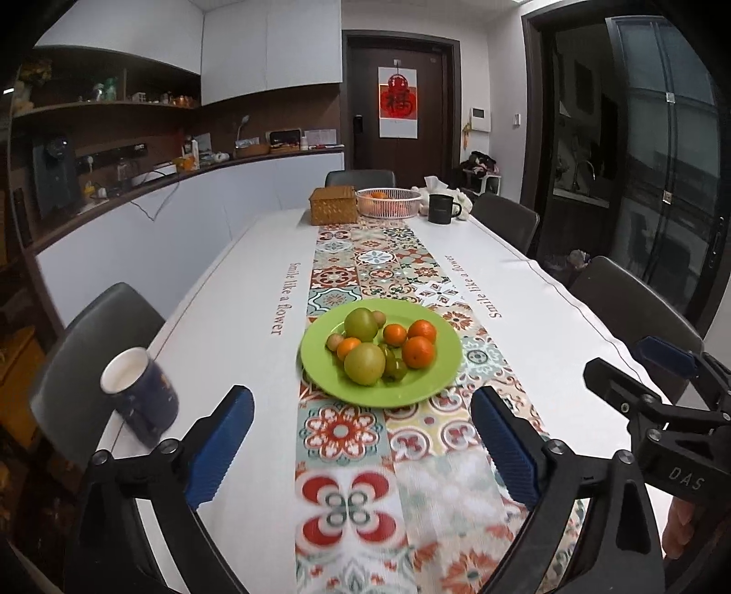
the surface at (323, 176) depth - 178.6 centimeters.
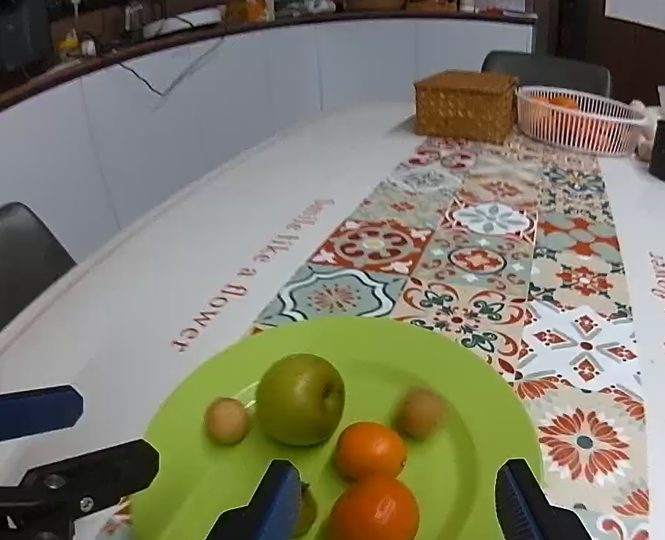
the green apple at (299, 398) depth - 21.6 centimeters.
